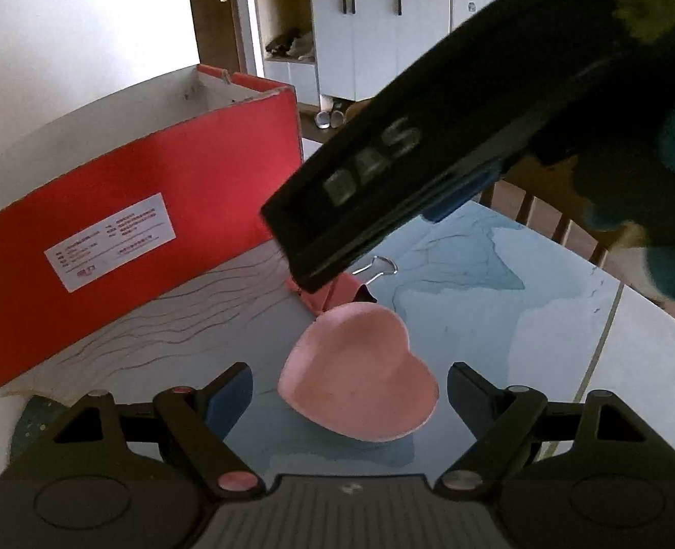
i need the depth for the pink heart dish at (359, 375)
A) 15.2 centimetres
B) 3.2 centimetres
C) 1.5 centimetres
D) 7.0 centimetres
A) 15.2 centimetres
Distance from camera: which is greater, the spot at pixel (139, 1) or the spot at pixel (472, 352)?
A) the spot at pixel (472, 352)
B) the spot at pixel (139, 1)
B) the spot at pixel (139, 1)
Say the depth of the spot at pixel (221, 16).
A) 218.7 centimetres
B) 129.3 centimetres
A) 218.7 centimetres
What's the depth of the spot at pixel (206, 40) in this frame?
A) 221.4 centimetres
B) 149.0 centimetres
A) 221.4 centimetres
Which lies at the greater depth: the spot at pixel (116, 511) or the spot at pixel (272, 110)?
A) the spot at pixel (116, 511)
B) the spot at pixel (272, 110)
B) the spot at pixel (272, 110)
